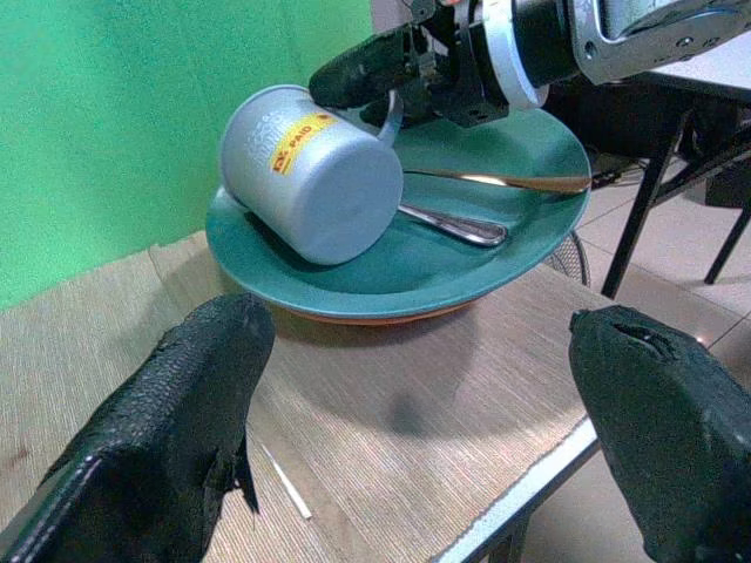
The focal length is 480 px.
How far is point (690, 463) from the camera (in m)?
0.07
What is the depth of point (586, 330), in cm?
9.5
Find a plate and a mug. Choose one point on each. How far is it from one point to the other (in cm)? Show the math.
Plate: at (518, 223), depth ≈ 27.2 cm
Mug: at (318, 175), depth ≈ 22.8 cm
Difference across the image ≈ 10.9 cm
Depth difference = 27.2 - 22.8 = 4.4 cm
Distance = sqrt(difference across the image^2 + depth difference^2) = sqrt(10.9^2 + 4.4^2) = 11.8 cm
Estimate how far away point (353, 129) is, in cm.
23.7
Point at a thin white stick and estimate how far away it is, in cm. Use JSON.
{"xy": [297, 499], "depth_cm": 21.7}
